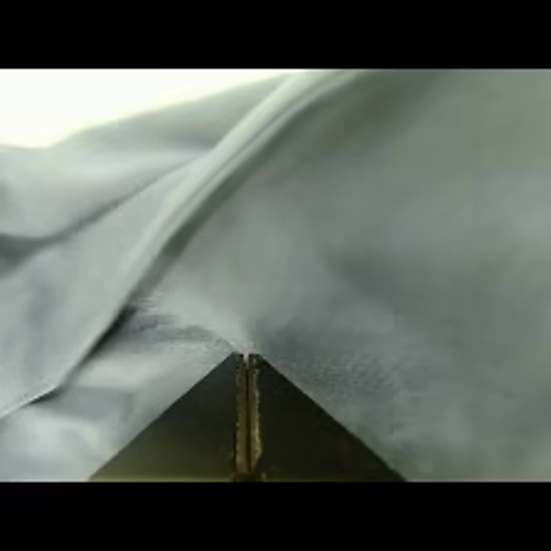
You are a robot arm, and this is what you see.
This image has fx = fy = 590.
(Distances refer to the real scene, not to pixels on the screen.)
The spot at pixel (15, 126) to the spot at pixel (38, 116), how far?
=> 0.7 cm
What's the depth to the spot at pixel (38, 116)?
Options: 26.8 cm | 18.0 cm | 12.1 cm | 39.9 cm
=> 18.0 cm
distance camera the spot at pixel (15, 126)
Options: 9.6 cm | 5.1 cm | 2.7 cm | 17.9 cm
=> 17.9 cm
